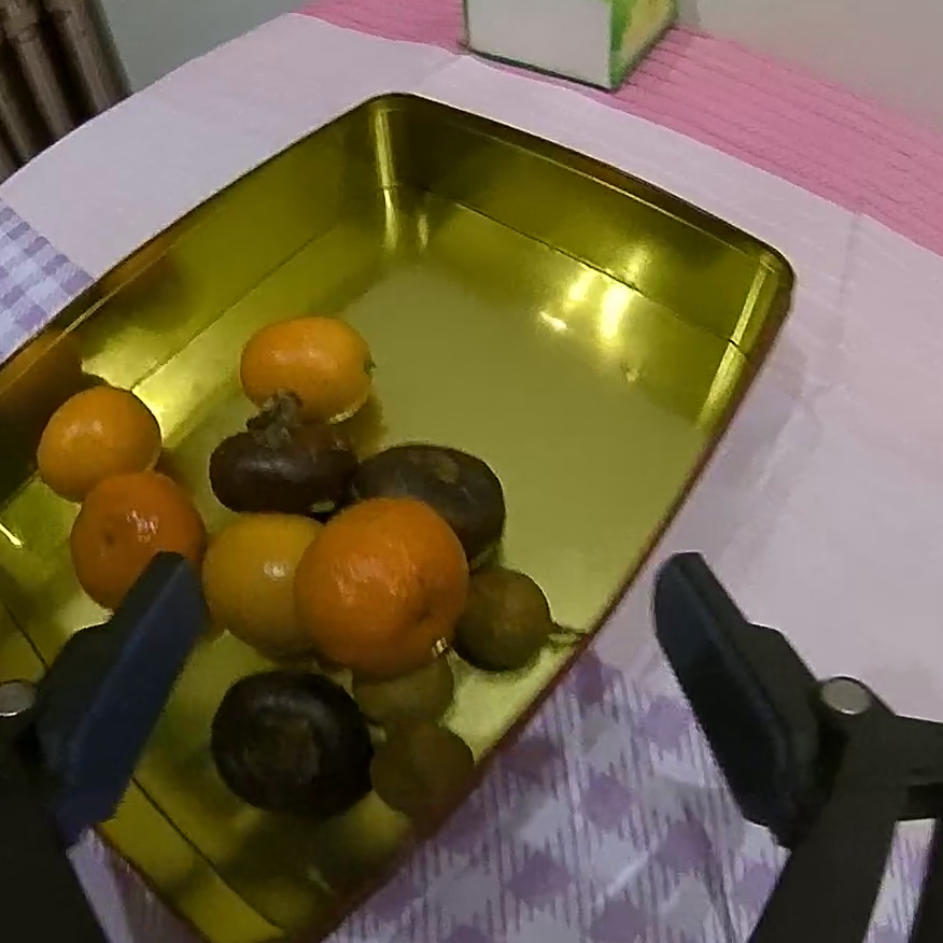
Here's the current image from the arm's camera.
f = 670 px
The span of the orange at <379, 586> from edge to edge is 3.5 cm.
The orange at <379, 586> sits 12.6 cm from the camera.
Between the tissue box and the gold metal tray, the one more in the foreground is the gold metal tray.
